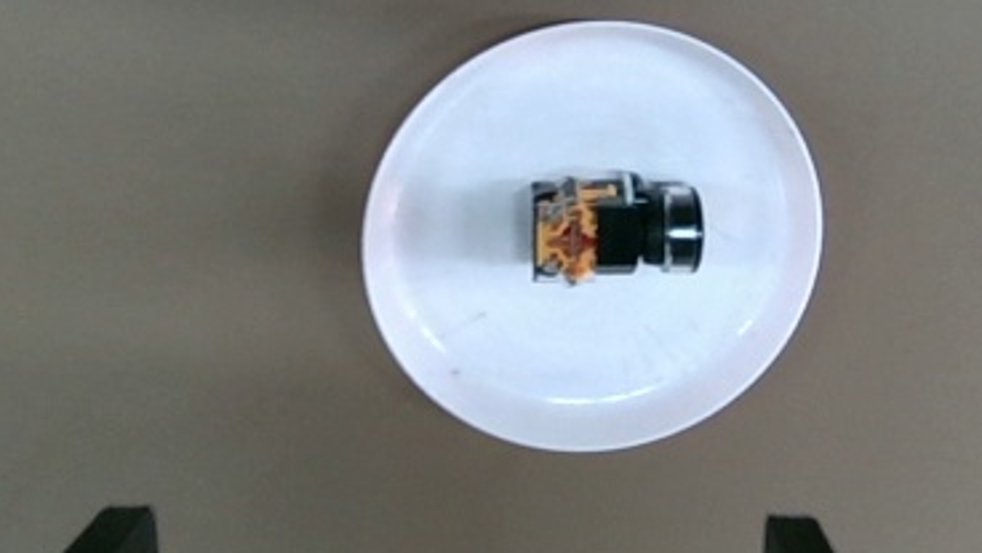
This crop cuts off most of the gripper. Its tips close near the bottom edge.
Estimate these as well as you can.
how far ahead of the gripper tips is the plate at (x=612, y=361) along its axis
about 279 millimetres
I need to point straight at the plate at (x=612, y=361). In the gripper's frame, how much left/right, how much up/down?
right: 46 millimetres and down: 58 millimetres
